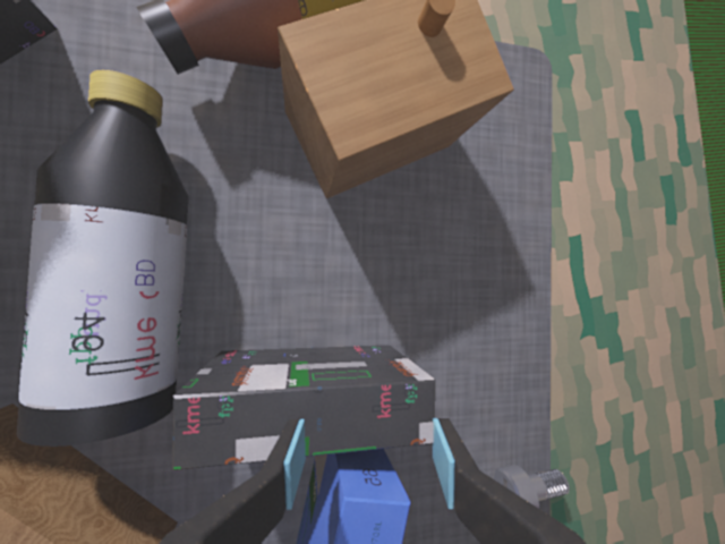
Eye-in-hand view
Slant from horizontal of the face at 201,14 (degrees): 36
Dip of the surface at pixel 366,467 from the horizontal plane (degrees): 90
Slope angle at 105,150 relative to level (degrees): 29
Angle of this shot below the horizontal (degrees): 78
